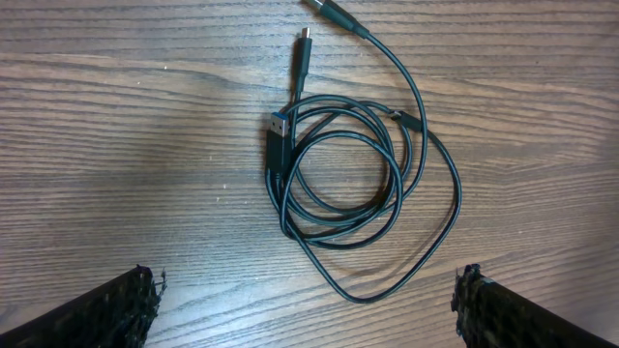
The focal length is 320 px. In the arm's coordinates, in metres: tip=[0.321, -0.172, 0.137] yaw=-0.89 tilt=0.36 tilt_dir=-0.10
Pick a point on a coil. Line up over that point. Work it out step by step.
Coil: pixel (283, 193)
Going straight down, the gripper lands at: (258, 181)
Gap right in the picture ≈ 0.016 m
Gap up in the picture ≈ -0.006 m
Picture right, in the arm's axes = (cos(yaw), sin(yaw)) = (cos(-0.89), sin(-0.89)) = (0.629, -0.777)
Picture up, in the arm's axes = (-sin(yaw), cos(yaw)) = (0.777, 0.629)
Move = gap right * picture right + gap up * picture up = 0.016 * (0.629, -0.777) + (-0.006) * (0.777, 0.629) = (0.005, -0.016) m
New position = tip + move = (0.321, -0.172) + (0.005, -0.016) = (0.326, -0.188) m
Length of the move = sqrt(0.005^2 + (-0.016)^2) = 0.017 m
Already lined up (within 0.02 m)? 0.017 < 0.02, so yes
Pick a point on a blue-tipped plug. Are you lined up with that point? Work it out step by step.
Blue-tipped plug: pixel (278, 130)
Going straight down, the gripper lands at: (258, 181)
Gap right in the picture ≈ 0.010 m
Gap up in the picture ≈ 0.039 m
Picture right, in the arm's axes = (cos(yaw), sin(yaw)) = (cos(-0.89), sin(-0.89)) = (0.629, -0.777)
Picture up, in the arm's axes = (-sin(yaw), cos(yaw)) = (0.777, 0.629)
Move = gap right * picture right + gap up * picture up = 0.010 * (0.629, -0.777) + 0.039 * (0.777, 0.629) = (0.037, 0.017) m
New position = tip + move = (0.321, -0.172) + (0.037, 0.017) = (0.358, -0.155) m
Length of the move = sqrt(0.037^2 + 0.017^2) = 0.041 m
Lined up (within 0.02 m)? 0.041 >= 0.02, so no
